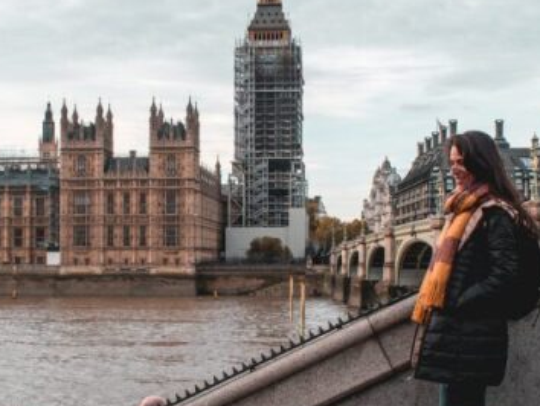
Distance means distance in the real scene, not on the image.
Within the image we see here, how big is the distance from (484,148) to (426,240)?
37738 mm

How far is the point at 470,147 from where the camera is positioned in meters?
4.13

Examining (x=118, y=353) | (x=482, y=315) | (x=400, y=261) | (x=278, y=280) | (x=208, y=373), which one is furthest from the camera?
(x=278, y=280)

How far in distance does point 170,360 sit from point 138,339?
6.61 metres

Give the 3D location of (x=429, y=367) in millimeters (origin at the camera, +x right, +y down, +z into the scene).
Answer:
(641, 660, 3929)

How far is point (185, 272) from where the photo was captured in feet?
247

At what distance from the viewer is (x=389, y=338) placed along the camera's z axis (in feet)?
14.3

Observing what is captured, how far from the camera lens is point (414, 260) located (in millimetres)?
57857

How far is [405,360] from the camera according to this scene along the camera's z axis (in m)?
4.32

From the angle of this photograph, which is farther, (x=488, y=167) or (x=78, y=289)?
(x=78, y=289)

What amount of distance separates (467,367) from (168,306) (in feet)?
173

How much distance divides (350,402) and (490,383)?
70cm

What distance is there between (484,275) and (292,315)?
3855 centimetres

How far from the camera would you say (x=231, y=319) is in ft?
137

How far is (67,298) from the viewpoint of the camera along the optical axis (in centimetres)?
6860

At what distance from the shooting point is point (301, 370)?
437 cm

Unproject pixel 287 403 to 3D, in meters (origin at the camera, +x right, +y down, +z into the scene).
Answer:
(0.08, 0.90, 4.35)

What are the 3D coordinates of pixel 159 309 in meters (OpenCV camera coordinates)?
(-5.94, 5.70, 51.92)

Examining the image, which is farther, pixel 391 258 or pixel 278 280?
pixel 278 280

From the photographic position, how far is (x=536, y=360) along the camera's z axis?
443 centimetres

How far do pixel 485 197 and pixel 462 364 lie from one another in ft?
2.25

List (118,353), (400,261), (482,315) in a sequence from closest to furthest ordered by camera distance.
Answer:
(482,315)
(118,353)
(400,261)

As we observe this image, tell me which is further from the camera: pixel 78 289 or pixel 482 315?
pixel 78 289
